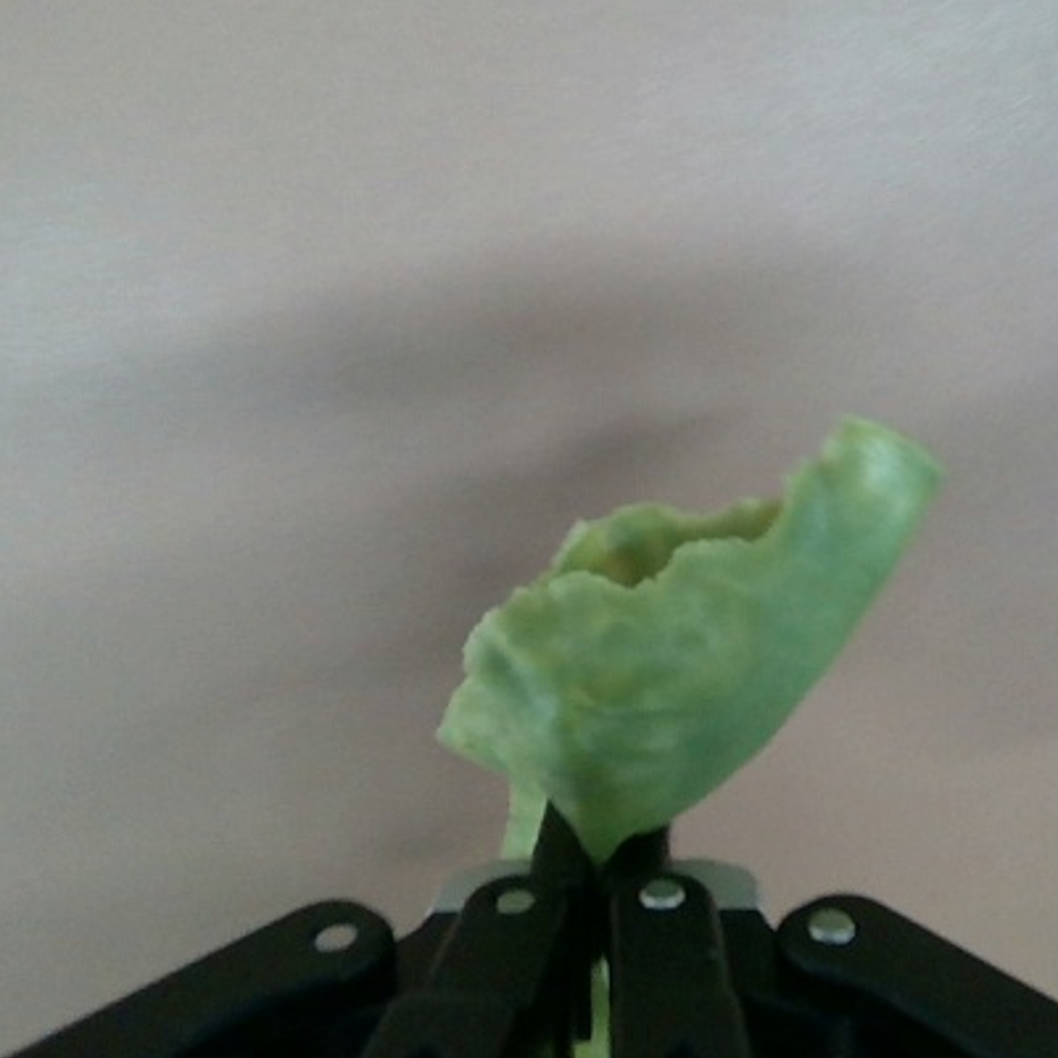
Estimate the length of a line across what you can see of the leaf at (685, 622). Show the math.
True size ≈ 7.5 cm
Edge pixels: (509, 788), (890, 430)
Size in the image = √((890 - 509)² + (788 - 430)²) = 523 px
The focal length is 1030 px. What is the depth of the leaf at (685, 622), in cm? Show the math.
Distance from the camera = focal length × true size / size in the image = 1030 × 7.5 / 523 = 14.8 cm
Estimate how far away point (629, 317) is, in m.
0.270
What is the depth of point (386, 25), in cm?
25.7
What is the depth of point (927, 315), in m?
0.264
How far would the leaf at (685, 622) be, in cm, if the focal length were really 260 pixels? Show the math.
Distance from the camera = focal length × true size / size in the image = 260 × 7.5 / 523 = 3.7 cm
